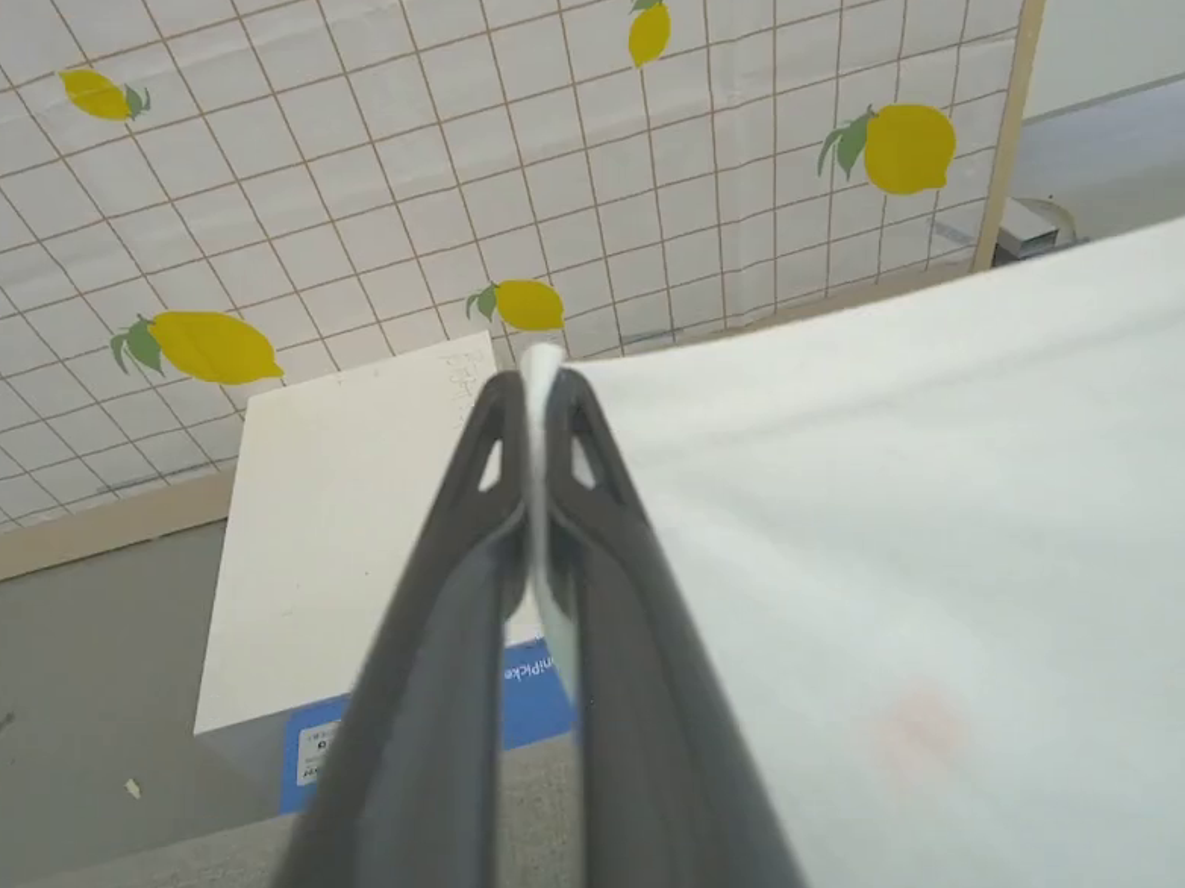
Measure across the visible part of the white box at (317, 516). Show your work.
Physical size ≈ 31.4 cm
Edge pixels: (216, 750), (384, 362)
Size in the image = √((384 − 216)² + (750 − 362)²) = 423 px
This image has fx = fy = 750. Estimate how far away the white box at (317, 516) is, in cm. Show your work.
Depth = focal length × physical size ÷ size in the image = 750 × 31.4 ÷ 423 = 55.7 cm
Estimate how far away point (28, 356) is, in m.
0.598
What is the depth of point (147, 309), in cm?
59.1
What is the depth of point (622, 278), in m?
0.648
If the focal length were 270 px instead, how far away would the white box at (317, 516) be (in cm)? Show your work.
Depth = focal length × physical size ÷ size in the image = 270 × 31.4 ÷ 423 = 20.0 cm
